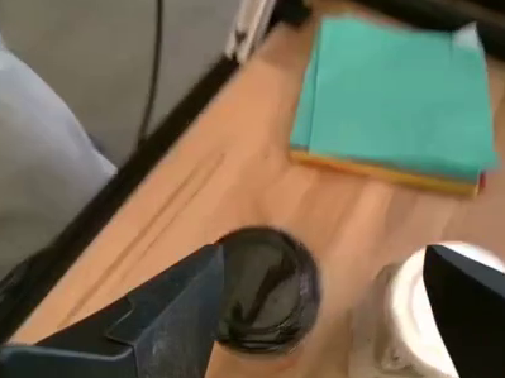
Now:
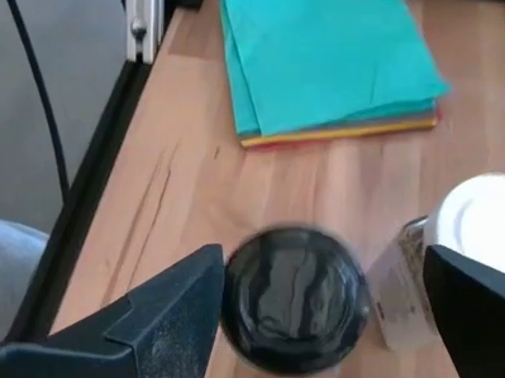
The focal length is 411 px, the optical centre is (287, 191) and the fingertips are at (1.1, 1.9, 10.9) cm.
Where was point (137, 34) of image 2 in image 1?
[238, 36]
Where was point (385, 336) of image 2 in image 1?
[349, 363]
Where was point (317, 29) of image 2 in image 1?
[393, 75]
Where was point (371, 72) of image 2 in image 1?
[428, 128]
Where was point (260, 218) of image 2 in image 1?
[282, 223]
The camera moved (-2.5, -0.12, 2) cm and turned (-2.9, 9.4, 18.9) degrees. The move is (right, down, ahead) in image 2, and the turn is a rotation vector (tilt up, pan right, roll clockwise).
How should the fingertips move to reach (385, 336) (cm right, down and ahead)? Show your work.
In image 1: (349, 363)
Lens distortion: small
With the camera's turn undone = (349, 363) rotated by (2.9, -9.4, -18.9) degrees = (329, 319)
Parallax in x = 329 - 385 = -56 px
Pixels from centre = 329 - 287 = 42 px
Depth = (focal length * move right - pixels from centre * move ahead) / parallax = (411 * (-2.5) - 42 * 2) / (-56) = (-1027.5 - 84) / (-56) = -1111.5 / (-56) = 19.8 cm
Right of the camera = (x - centre x) * depth / focal length = (385 - 287) * 19.8 / 411 = 4.7 cm
Down from the camera = (y - centre y) * depth / focal length = (336 - 191) * 19.8 / 411 = 7.0 cm
Offset = (right, down, depth) - fingertips = (4.7, 7.0, 19.8) - (1.1, 1.9, 10.9) = (3.6, 5.1, 8.9) cm
Between the fingers? no
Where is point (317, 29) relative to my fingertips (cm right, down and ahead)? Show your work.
In image 1: (393, 75)
Lens distortion: small
With the camera's turn undone = (393, 75) rotated by (2.9, -9.4, -18.9) degrees = (280, 38)
Parallax in x = 280 - 317 = -37 px
Pixels from centre = 280 - 287 = -7 px
Depth = (focal length * move right - pixels from centre * move ahead) / parallax = (411 * (-2.5) - (-7) * 2) / (-37) = (-1027.5 - (-14)) / (-37) = -1013.5 / (-37) = 27.4 cm
Right of the camera = (x - centre x) * depth / focal length = (317 - 287) * 27.4 / 411 = 2.0 cm
Down from the camera = (y - centre y) * depth / focal length = (29 - 191) * 27.4 / 411 = -10.8 cm
Offset = (right, down, depth) - fingertips = (2.0, -10.8, 27.4) - (1.1, 1.9, 10.9) = (0.9, -12.7, 16.5) cm
Between the fingers? no
